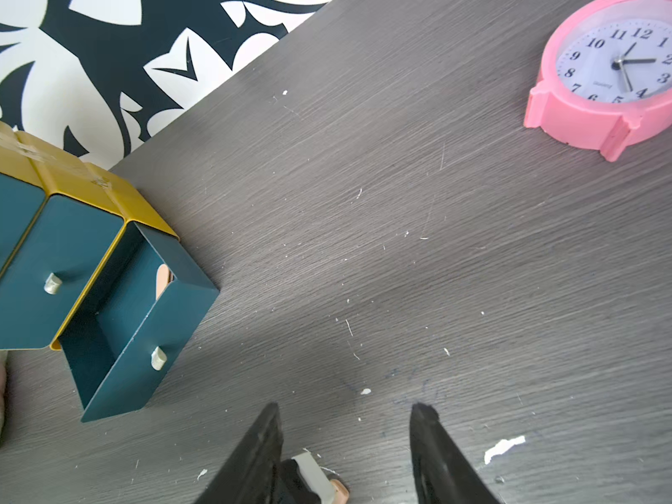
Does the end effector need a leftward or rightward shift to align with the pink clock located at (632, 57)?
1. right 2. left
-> 1.
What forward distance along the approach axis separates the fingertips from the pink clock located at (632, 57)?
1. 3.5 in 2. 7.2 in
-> 2.
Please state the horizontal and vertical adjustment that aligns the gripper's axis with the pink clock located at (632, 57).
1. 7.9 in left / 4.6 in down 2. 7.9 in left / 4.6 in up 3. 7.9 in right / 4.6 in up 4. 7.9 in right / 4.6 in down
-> 3.
